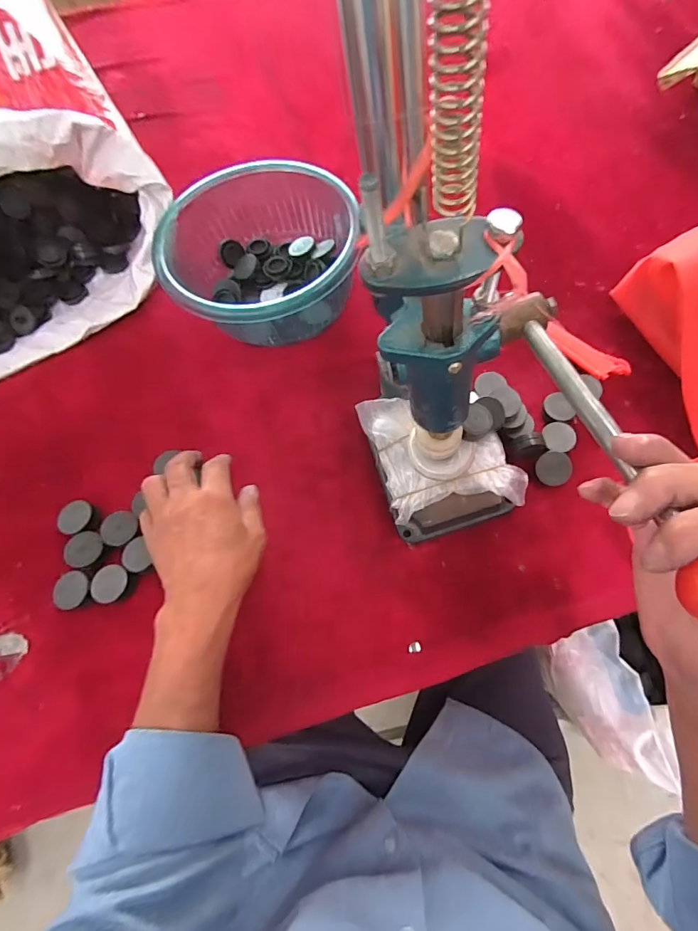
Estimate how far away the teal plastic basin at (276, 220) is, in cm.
49.2
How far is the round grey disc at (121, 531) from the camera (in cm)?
41.4
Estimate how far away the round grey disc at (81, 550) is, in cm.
40.7
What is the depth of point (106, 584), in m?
0.394
